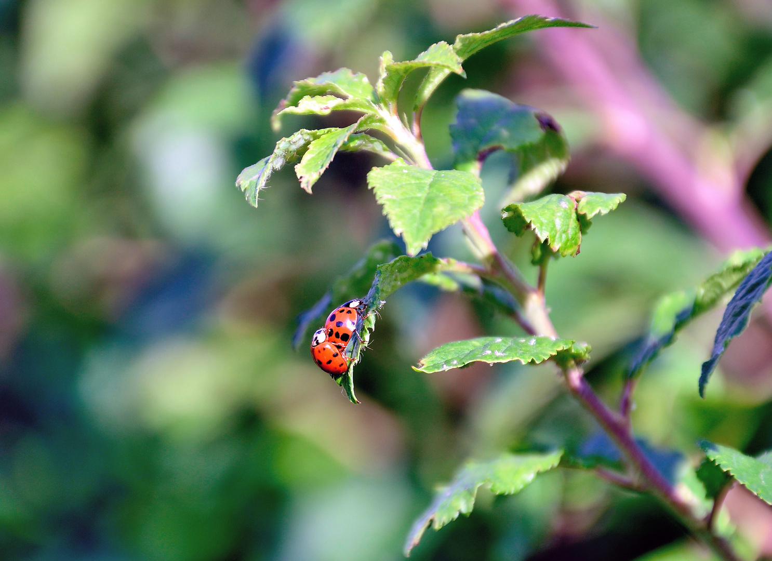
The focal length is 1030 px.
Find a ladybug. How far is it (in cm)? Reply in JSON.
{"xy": [328, 355], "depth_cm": 13.1}
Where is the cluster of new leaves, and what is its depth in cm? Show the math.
Position in the image: (381, 117)
Opposite edges: (239, 176), (585, 25)
Apparent span = sqrt((585 - 239)^2 + (176 - 25)^2) = 378 px
Real span: about 4.1 cm
Distance = focal length * real span / apparent span = 1030 * 4.1 / 378 = 11.2 cm
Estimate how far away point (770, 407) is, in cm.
16.2
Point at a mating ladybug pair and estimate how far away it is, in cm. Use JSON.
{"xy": [338, 338], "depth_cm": 13.0}
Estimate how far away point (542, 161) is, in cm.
13.8
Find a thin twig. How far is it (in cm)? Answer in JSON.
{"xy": [718, 504], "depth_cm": 12.5}
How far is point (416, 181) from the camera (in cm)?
10.9
